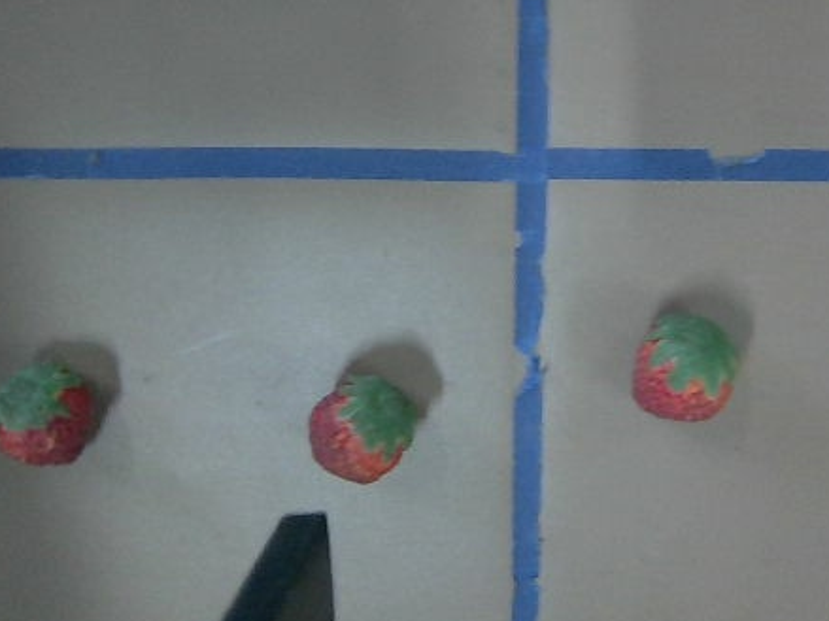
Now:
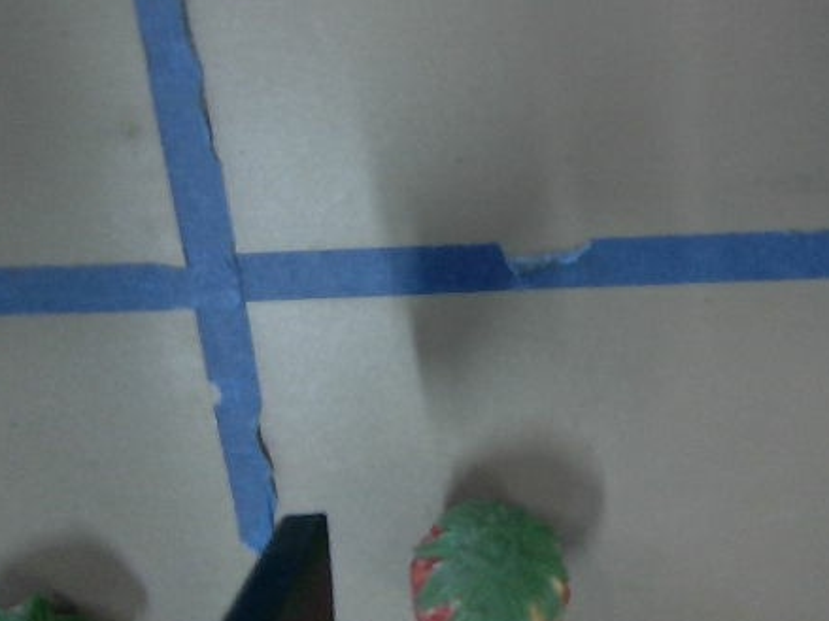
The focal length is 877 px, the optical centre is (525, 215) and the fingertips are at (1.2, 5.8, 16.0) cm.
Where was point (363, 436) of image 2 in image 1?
[607, 274]
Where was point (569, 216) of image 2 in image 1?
[753, 133]
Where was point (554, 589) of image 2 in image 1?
[732, 364]
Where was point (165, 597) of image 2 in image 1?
[455, 384]
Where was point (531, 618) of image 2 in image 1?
[720, 375]
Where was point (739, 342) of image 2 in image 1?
out of view
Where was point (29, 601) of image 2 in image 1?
[375, 375]
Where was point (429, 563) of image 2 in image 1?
[654, 342]
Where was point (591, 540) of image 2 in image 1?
[744, 354]
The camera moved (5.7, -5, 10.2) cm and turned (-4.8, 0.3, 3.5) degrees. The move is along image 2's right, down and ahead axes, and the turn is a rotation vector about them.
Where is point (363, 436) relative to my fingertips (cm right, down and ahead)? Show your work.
Match in image 1: (607, 274)
Lens distortion: small
With the camera's turn undone = (607, 274) rotated by (4.8, -0.3, -3.5) degrees = (603, 196)
Parallax in x = 603 - 363 = 240 px
Pixels from centre = 603 - 525 = 78 px
Depth = (focal length * move right - pixels from centre * move ahead) / parallax = (877 * 5.7 - 78 * 10.2) / 240 = (4998.9 - 795.6) / 240 = 4203.3 / 240 = 17.5 cm
Right of the camera = (x - centre x) * depth / focal length = (363 - 525) * 17.5 / 877 = -3.2 cm
Down from the camera = (y - centre y) * depth / focal length = (436 - 215) * 17.5 / 877 = 4.4 cm
From the fingertips = (right, down, depth) - fingertips = (-3.2, 4.4, 17.5) - (1.2, 5.8, 16.0) = (-4.4, -1.4, 1.5) cm
Is that point where the fingertips would close? no
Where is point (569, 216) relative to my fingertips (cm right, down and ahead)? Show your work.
Match in image 1: (753, 133)
Lens distortion: small
With the camera's turn undone = (753, 133) rotated by (4.8, -0.3, -3.5) degrees = (743, 44)
Parallax in x = 743 - 569 = 174 px
Pixels from centre = 743 - 525 = 218 px
Depth = (focal length * move right - pixels from centre * move ahead) / parallax = (877 * 5.7 - 218 * 10.2) / 174 = (4998.9 - 2223.6) / 174 = 2775.3 / 174 = 16.0 cm
Right of the camera = (x - centre x) * depth / focal length = (569 - 525) * 16.0 / 877 = 0.8 cm
Down from the camera = (y - centre y) * depth / focal length = (216 - 215) * 16.0 / 877 = 0.0 cm
From the fingertips = (right, down, depth) - fingertips = (0.8, 0.0, 16.0) - (1.2, 5.8, 16.0) = (-0.4, -5.8, 0.0) cm
Is that point where the fingertips would close? no
